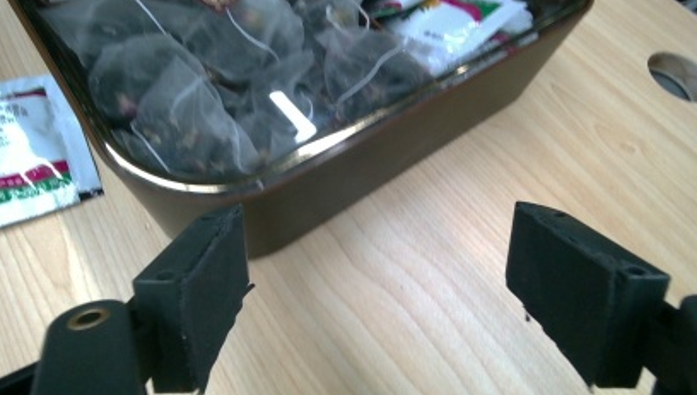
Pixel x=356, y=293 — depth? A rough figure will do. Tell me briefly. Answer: Roughly 17 centimetres.
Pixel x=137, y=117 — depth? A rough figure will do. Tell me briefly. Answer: Maybe 13 centimetres.
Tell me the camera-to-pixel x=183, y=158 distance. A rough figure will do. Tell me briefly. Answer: Pixel x=183, y=158 sits about 13 centimetres away.
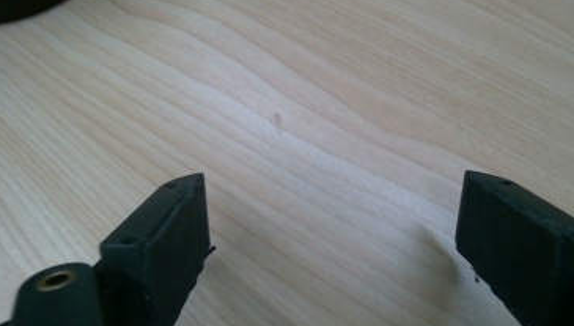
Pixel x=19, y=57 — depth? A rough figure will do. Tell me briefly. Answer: Roughly 15 centimetres.
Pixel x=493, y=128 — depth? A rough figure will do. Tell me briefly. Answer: Maybe 13 centimetres.
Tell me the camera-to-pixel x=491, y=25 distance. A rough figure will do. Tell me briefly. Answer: Pixel x=491, y=25 sits about 16 centimetres away.
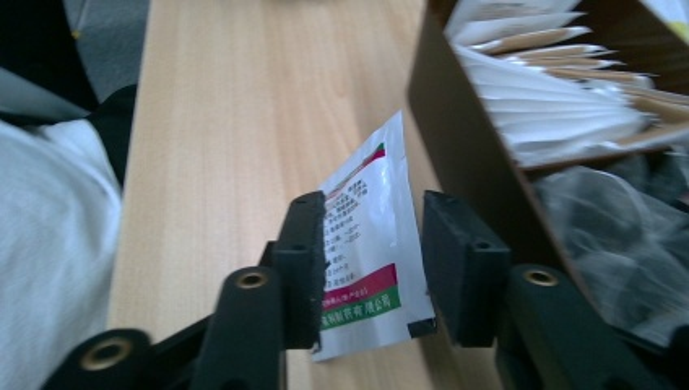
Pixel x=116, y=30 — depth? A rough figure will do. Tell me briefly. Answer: Roughly 117 centimetres.
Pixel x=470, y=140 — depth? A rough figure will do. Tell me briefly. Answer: Maybe 15 centimetres.
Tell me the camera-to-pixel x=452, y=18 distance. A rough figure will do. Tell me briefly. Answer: Pixel x=452, y=18 sits about 20 centimetres away.
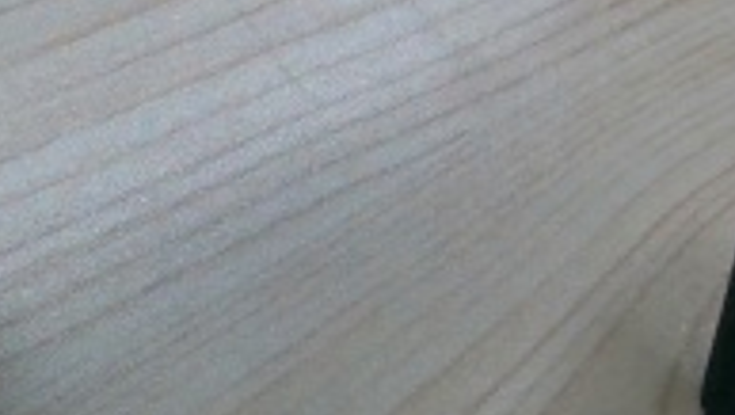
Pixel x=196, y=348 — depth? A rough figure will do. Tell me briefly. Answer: Roughly 10 centimetres.
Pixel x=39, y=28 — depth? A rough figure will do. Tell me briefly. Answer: Maybe 11 centimetres.
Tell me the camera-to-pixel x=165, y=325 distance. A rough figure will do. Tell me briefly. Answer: Pixel x=165, y=325 sits about 10 centimetres away.
